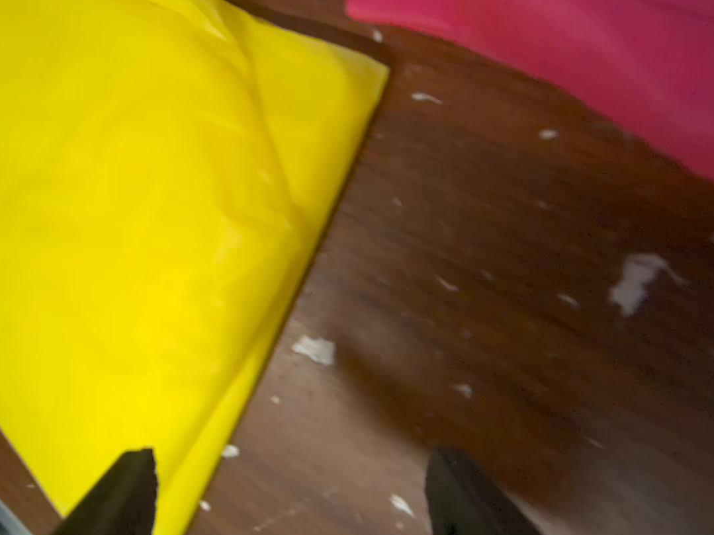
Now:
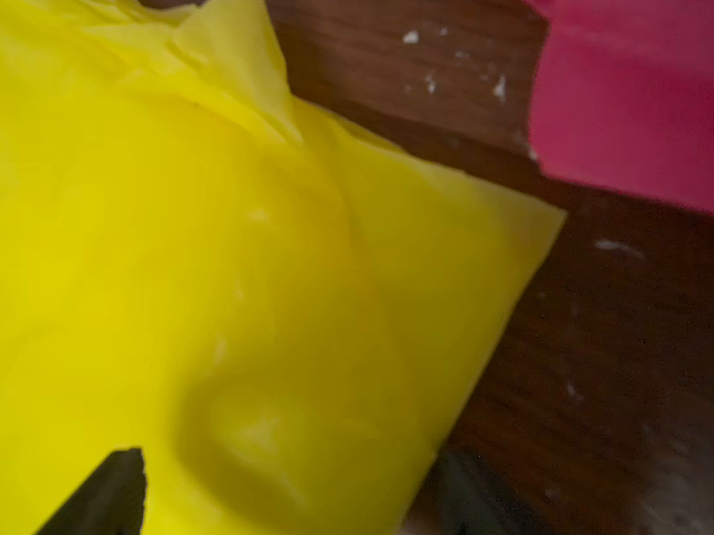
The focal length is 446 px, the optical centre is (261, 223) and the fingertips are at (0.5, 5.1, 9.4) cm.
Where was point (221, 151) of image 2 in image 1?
[167, 36]
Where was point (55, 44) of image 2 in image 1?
out of view
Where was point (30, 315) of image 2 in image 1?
[20, 174]
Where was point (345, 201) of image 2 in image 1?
[250, 66]
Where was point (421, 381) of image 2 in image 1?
[298, 198]
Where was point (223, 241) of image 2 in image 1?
[166, 101]
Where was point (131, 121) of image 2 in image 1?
[105, 15]
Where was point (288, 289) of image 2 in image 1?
[210, 134]
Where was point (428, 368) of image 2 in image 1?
[301, 189]
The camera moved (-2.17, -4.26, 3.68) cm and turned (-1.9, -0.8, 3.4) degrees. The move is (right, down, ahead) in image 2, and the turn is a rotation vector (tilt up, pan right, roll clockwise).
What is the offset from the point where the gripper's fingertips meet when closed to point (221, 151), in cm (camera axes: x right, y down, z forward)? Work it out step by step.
Match in image 1: (167, 36)
Lens distortion: small, but non-square pixels can throw off triangulation
Depth by eye ≈ 10.1 cm
Right of the camera = (x − centre x) × depth ÷ focal length = (221 − 261) × 10.1 ÷ 446 = -0.9 cm
Down from the camera = (y − centre y) × depth ÷ focal length = (151 − 223) × 10.1 ÷ 446 = -1.6 cm
From the fingertips = (right, down, depth) − fingertips = (-0.9, -1.6, 10.1) − (0.5, 5.1, 9.4) = (-1.4, -6.7, 0.7) cm
Would closing now pinch that exact spot? no
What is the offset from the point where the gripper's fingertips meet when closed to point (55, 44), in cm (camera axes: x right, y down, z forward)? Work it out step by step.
Match in image 1: out of view, so can't triangulate
Depth by eye ≈ 11.5 cm
Right of the camera ≈ -5.4 cm
Down from the camera ≈ -4.3 cm
From the fingertips = (right, down, depth) − fingertips = (-5.4, -4.3, 11.5) − (0.5, 5.1, 9.4) = (-5.9, -9.4, 2.1) cm
Would closing now pinch that exact spot? no
